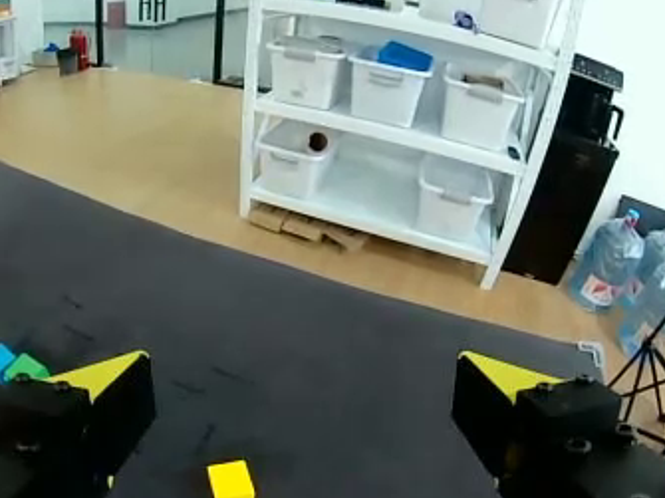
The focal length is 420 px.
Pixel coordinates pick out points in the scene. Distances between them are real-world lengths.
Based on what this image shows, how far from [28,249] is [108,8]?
4.089 metres

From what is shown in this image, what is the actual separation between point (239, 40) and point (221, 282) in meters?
3.388

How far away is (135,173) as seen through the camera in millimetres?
2097

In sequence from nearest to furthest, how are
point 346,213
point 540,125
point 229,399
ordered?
point 229,399
point 540,125
point 346,213

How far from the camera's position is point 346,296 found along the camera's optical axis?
505mm

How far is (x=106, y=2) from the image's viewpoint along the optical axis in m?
3.212

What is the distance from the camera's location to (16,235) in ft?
1.593

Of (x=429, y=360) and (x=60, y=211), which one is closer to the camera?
(x=429, y=360)

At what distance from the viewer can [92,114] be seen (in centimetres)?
269.7

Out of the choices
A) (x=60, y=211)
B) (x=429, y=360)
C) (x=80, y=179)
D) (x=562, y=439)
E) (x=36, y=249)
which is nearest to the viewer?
(x=562, y=439)

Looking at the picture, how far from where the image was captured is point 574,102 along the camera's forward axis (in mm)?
1506

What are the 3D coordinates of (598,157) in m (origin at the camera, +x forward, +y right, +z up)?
(1.429, 1.087, 0.345)

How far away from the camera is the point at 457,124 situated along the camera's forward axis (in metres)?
1.441

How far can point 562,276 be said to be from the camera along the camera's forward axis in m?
1.810

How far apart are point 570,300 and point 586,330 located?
192 millimetres

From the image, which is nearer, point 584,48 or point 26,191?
point 26,191

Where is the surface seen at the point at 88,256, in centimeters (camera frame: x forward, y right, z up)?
(48.5, -31.9, -1.6)

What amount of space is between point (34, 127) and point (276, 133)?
2.083 metres

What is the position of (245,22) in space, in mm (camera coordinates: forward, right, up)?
(3152, -740, 1924)

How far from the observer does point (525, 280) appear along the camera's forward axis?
1791 millimetres

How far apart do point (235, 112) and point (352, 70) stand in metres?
1.680

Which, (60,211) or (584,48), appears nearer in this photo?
(60,211)

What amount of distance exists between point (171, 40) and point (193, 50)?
0.266m
